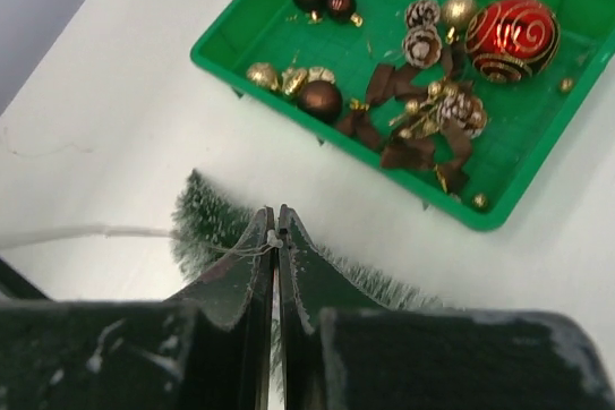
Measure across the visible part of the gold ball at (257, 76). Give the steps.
Actual size ≈ 3.6 cm
Opposite edges: (246, 76), (278, 76)
Size in pixels = 278 - 246 = 32 px
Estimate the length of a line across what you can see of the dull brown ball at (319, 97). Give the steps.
Actual size ≈ 4.7 cm
Opposite edges: (301, 89), (342, 109)
Size in pixels = √((342 - 301)² + (109 - 89)²) = 46 px
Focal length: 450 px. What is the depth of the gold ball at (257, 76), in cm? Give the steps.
Depth = focal length · actual size / size in pixels = 450 · 3.6 / 32 = 50.6 cm
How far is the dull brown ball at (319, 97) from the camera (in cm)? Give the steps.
Depth = focal length · actual size / size in pixels = 450 · 4.7 / 46 = 46.0 cm
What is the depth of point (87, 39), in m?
0.688
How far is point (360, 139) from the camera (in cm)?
43.2
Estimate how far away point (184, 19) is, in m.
0.631
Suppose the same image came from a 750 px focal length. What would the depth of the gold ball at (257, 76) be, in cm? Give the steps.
Depth = focal length · actual size / size in pixels = 750 · 3.6 / 32 = 84.4 cm
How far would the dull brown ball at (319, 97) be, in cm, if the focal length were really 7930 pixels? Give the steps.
Depth = focal length · actual size / size in pixels = 7930 · 4.7 / 46 = 810.2 cm
